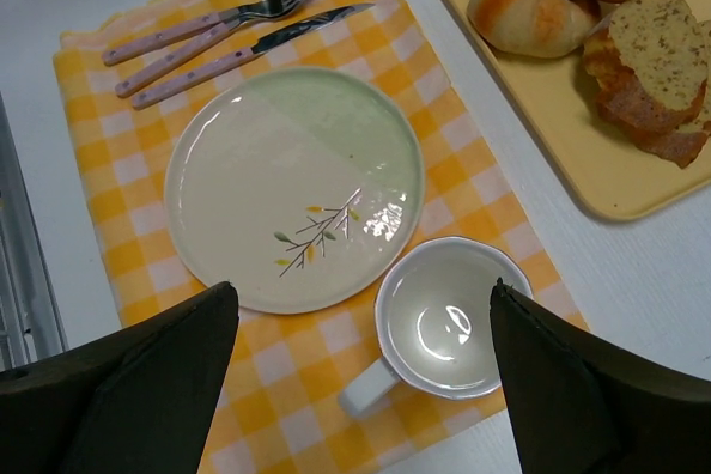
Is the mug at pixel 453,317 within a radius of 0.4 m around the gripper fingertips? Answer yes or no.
Yes
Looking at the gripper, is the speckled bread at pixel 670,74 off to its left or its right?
right
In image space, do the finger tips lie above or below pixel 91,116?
Below
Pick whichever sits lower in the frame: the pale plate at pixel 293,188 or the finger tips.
The finger tips
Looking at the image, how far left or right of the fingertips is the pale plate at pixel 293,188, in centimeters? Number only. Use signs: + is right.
-6.7
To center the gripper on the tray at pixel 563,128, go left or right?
right
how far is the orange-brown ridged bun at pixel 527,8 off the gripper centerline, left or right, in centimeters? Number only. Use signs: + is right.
11.7
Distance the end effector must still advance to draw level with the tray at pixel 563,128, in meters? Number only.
0.234
